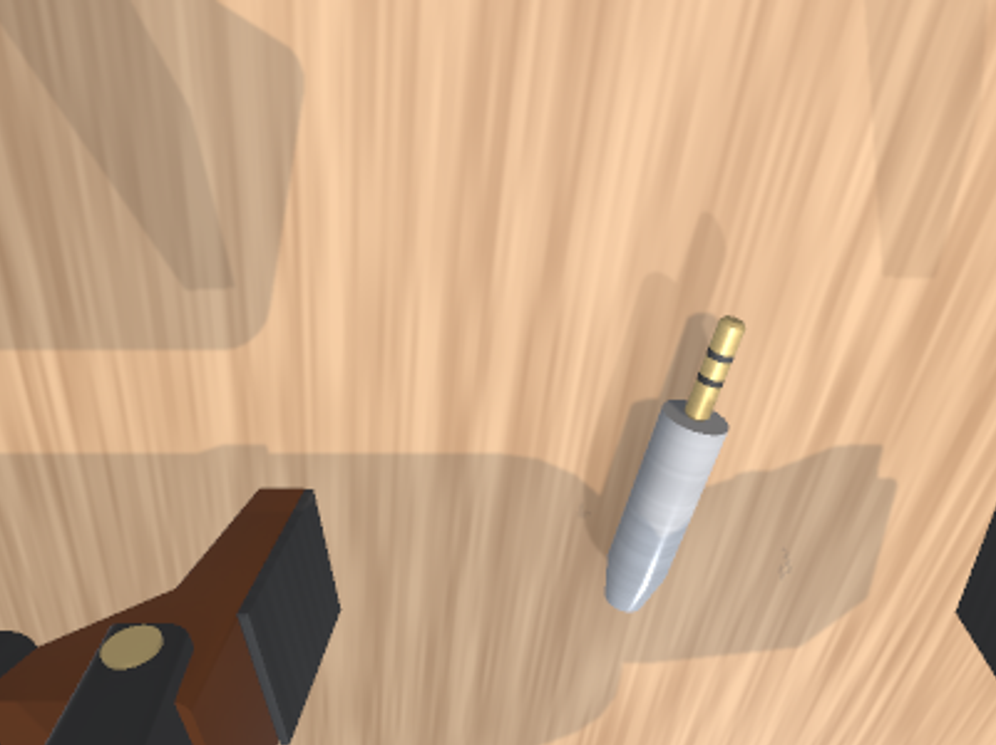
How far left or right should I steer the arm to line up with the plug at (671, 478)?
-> 3 millimeters to the right
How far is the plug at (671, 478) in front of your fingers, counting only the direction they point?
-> 11 millimeters
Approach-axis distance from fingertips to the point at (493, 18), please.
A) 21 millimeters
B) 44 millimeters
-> A
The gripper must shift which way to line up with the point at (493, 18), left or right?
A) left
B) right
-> A
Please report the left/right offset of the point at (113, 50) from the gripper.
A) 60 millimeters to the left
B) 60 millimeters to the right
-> A
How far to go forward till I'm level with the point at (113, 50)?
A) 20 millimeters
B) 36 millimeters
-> A
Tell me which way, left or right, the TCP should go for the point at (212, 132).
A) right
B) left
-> B
